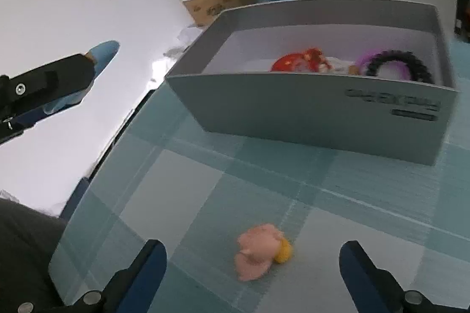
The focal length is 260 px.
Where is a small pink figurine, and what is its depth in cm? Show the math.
Position in the image: (264, 244)
Edge pixels: (246, 231), (269, 268)
Size in the image = sqrt((269 - 246)^2 + (268 - 231)^2) = 44 px
Actual size: about 2.3 cm
Distance = focal length * actual size / size in the image = 260 * 2.3 / 44 = 13.6 cm
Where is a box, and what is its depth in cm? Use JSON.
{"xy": [222, 78], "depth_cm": 14.8}
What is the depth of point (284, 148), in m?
0.181
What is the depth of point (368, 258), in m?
0.090
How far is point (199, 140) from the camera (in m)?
0.216
